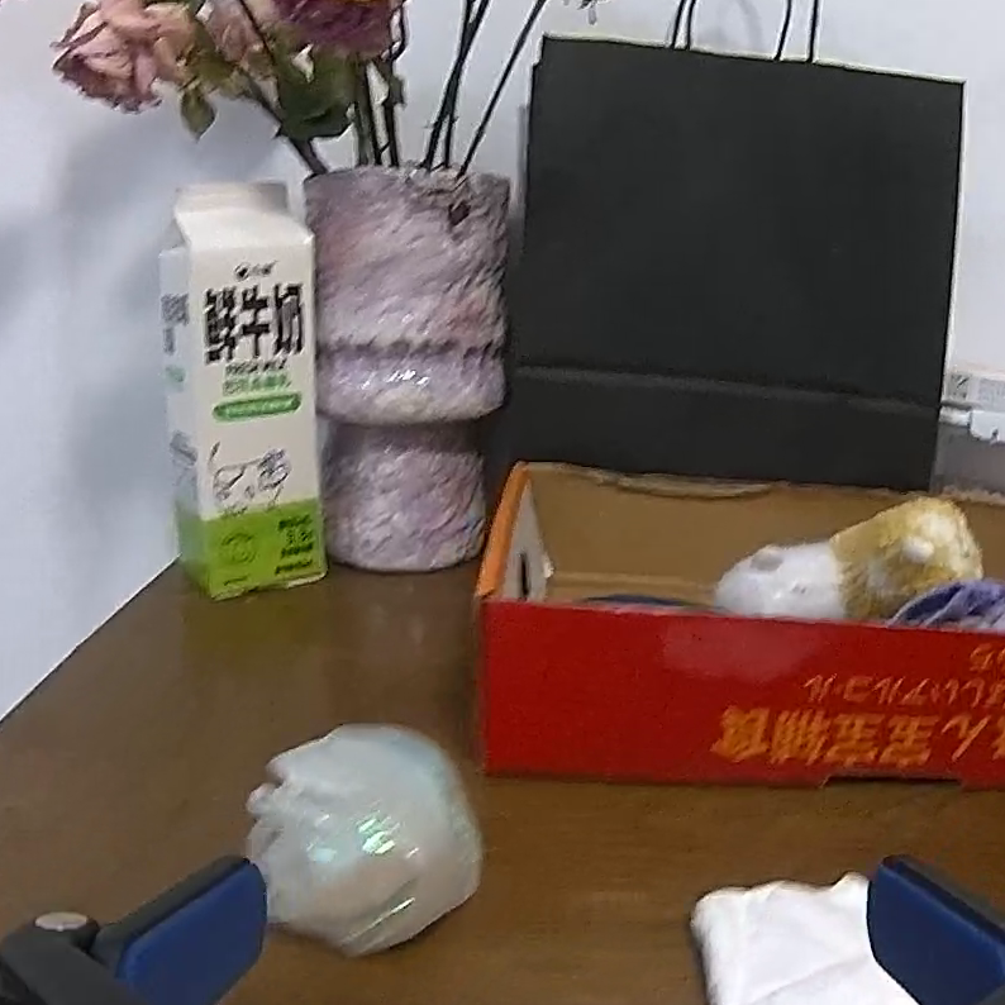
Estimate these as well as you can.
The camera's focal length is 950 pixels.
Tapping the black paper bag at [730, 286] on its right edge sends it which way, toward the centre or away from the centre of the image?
toward the centre
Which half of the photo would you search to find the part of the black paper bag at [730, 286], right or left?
right
